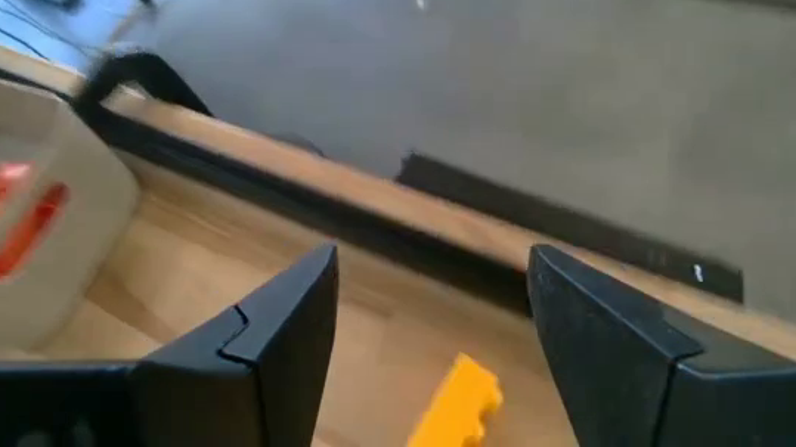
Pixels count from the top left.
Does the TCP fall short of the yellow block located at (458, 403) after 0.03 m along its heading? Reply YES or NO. YES
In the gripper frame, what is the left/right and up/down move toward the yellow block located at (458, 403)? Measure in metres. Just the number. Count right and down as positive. [+0.018, +0.106]
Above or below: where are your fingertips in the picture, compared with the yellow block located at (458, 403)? above
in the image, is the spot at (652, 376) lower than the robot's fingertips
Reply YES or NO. YES
